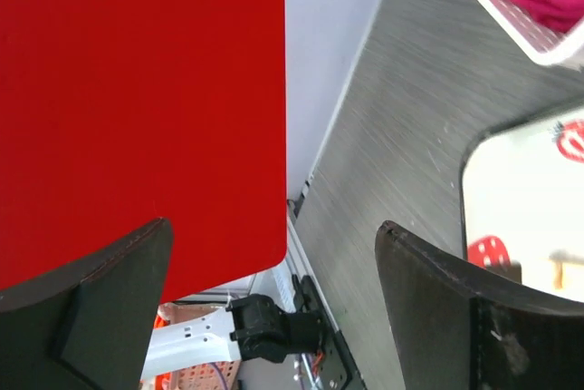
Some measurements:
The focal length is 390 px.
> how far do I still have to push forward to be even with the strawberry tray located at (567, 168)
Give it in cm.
12.2 cm
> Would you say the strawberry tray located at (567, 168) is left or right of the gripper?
right
